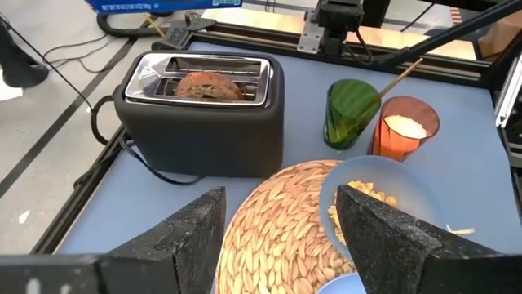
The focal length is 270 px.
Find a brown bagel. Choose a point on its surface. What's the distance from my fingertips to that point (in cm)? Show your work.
Where the fingertips would meet: pixel (287, 195), depth ≈ 11.0 cm
Brown bagel: pixel (205, 84), depth ≈ 33.5 cm
Forward = object depth - fingertip depth = 33.5 - 11.0 = 22.5 cm
Right of the fingertips ≈ -8.4 cm
Down from the fingertips ≈ -10.1 cm
Distance = √(forward² + right² + down²) = √(22.5² + (-8.4)² + (-10.1)²) = 26.1 cm
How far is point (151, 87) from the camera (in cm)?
35.9
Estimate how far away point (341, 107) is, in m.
0.440
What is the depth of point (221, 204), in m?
0.087
